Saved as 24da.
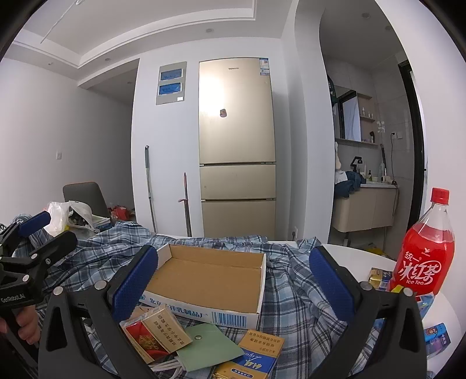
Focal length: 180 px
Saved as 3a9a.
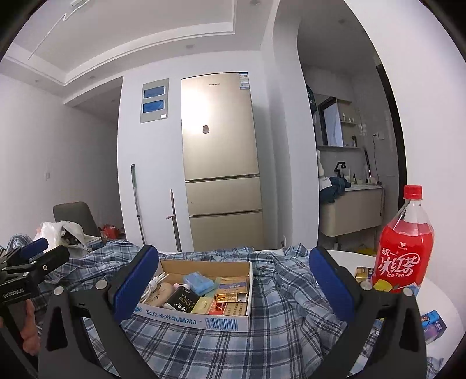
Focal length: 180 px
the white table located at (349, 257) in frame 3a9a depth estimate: 16 inches
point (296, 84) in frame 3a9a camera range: 49 inches
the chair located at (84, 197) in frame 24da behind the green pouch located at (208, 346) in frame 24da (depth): 28 inches
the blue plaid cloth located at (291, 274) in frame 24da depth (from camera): 13 inches
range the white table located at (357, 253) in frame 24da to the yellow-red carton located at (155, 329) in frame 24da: 20 inches
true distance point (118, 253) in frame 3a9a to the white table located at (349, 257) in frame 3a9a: 28 inches
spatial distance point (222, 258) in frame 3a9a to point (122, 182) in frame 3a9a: 69 inches
